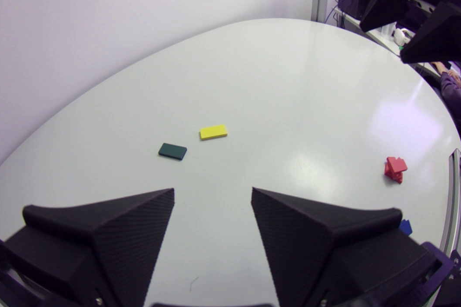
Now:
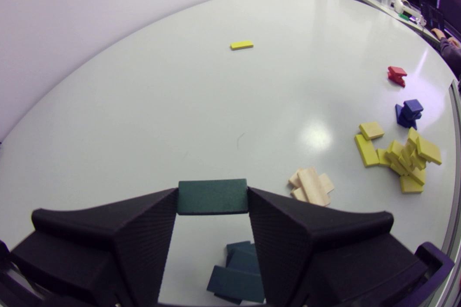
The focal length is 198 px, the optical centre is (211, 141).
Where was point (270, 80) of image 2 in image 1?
[239, 202]
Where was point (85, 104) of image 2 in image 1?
[49, 186]
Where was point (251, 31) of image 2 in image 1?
[229, 103]
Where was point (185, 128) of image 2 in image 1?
hidden
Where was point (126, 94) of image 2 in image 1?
[85, 189]
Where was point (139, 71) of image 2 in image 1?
[98, 155]
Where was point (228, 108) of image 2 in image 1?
[186, 243]
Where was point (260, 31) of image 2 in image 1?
[241, 101]
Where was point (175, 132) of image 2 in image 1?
hidden
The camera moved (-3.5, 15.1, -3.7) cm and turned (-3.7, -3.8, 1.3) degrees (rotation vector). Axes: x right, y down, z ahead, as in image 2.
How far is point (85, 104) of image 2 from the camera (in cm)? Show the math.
In image 1: (49, 186)
Lens distortion: too large to triangulate
Depth by eye: about 34.0 cm
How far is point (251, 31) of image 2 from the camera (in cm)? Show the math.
In image 1: (229, 103)
Lens distortion: too large to triangulate
Depth by eye: about 39.0 cm
